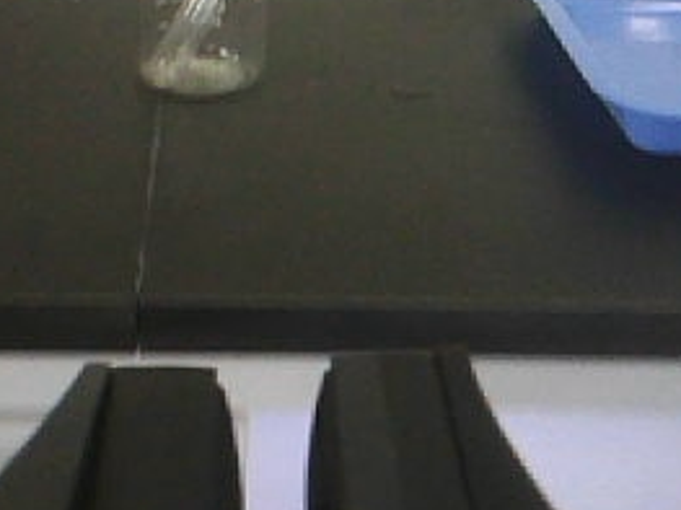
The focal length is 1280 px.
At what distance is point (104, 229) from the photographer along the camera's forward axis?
523 millimetres

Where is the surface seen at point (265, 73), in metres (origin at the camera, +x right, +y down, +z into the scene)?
(-0.040, -0.096, 0.679)

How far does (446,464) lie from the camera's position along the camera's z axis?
0.101m

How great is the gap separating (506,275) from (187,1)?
231mm

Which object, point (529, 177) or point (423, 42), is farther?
point (423, 42)

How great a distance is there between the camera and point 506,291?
50.3 cm

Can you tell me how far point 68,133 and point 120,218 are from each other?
0.290 feet

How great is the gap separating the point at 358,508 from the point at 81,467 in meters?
0.022

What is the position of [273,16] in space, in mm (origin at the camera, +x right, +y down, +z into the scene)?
(-40, -142, 759)

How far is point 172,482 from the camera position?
0.102 meters

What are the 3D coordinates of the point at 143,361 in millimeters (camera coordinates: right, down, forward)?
(-75, 41, 493)

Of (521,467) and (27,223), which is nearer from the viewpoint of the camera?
(521,467)

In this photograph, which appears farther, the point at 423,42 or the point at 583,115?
the point at 423,42

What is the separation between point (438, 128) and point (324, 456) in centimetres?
53.1

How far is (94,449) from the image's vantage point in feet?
0.344

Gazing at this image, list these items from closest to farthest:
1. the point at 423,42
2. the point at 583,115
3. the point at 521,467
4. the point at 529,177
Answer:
the point at 521,467 → the point at 529,177 → the point at 583,115 → the point at 423,42

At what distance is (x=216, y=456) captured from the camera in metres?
0.106

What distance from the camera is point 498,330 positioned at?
0.498 m

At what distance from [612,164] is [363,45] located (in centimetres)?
18.1

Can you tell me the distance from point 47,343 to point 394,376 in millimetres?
391

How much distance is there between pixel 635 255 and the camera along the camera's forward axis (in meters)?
0.533

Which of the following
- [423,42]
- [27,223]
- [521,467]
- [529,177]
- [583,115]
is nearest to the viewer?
[521,467]

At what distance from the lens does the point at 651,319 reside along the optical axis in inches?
19.69
